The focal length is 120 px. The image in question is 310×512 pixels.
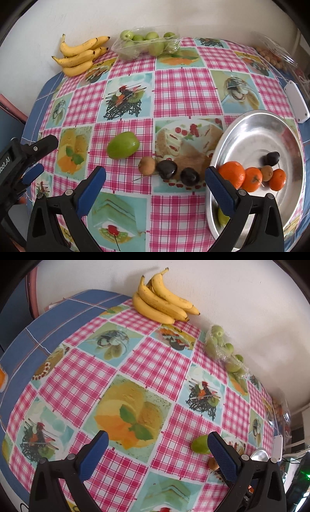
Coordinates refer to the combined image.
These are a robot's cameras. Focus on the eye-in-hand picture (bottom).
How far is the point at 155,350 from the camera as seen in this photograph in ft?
0.84

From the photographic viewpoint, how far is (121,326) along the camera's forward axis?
0.26 meters

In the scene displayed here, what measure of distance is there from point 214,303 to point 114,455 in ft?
1.61

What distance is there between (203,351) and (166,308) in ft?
0.56

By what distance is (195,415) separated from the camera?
0.23 m

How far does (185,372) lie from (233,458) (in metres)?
0.22

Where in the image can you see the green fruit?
[200, 444]

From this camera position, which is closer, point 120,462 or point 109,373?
point 120,462

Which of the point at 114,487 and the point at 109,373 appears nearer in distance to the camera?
the point at 114,487

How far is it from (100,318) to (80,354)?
5.73 inches

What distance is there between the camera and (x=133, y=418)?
0.19m

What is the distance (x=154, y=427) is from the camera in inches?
7.57

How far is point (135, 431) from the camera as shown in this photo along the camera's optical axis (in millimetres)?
181

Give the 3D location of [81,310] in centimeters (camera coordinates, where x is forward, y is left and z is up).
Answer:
(25.2, 24.9, 28.3)

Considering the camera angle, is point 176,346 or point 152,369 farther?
point 176,346

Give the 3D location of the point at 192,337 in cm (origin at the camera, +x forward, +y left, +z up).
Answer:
(33.6, -11.2, 18.9)

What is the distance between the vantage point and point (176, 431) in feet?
0.66

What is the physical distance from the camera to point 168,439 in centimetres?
19.2
